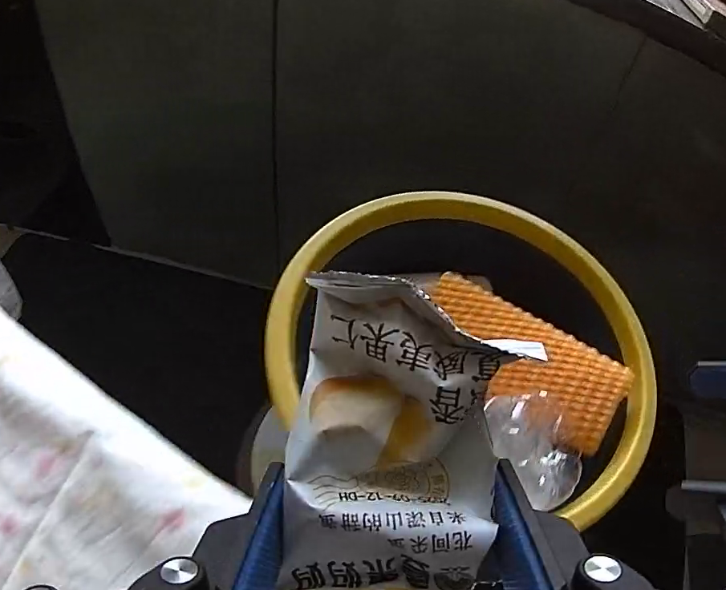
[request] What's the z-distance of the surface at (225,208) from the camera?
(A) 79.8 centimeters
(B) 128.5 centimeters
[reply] A
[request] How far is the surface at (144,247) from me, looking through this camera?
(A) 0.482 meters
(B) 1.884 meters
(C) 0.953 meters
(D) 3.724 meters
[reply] C
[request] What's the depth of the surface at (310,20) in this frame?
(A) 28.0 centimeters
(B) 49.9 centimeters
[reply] B
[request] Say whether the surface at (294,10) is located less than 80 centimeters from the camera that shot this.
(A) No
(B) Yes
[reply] B
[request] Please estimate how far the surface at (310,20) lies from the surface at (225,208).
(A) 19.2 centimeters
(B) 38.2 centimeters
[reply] B
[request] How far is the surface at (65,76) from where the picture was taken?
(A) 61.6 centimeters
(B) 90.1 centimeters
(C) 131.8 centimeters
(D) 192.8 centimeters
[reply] A
